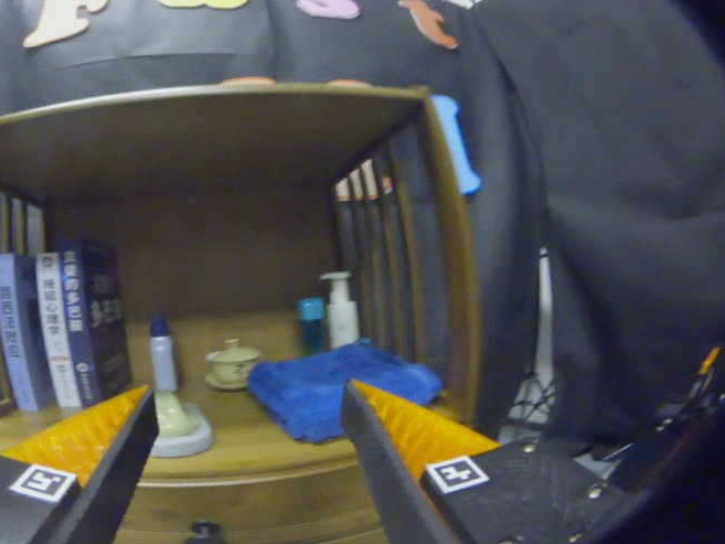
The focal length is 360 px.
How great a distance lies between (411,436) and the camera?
10.8 centimetres

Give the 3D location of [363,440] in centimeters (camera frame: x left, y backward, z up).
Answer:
(-0.5, -12.0, -7.0)

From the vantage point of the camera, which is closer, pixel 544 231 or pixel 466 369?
pixel 466 369

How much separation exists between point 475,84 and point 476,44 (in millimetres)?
274

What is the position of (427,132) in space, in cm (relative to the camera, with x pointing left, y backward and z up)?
(-8.2, -37.5, 17.2)

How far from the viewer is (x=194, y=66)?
58.9 centimetres

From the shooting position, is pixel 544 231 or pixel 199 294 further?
pixel 544 231

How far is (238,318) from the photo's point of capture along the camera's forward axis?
593mm

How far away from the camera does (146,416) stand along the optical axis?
0.358ft

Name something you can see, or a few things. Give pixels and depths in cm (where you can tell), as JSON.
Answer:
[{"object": "small dark drawer handle", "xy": [204, 539]}, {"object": "brown wooden slat-sided cabinet", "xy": [195, 173], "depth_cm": 47.7}]

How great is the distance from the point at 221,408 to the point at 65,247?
0.326m

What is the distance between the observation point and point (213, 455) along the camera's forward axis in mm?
287

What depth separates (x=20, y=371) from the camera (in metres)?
0.293

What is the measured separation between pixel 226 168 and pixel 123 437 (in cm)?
48.1

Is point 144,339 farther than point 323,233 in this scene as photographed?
No

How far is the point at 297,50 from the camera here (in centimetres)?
68.9

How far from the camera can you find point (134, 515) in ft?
0.673

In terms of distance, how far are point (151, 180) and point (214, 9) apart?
60.4cm
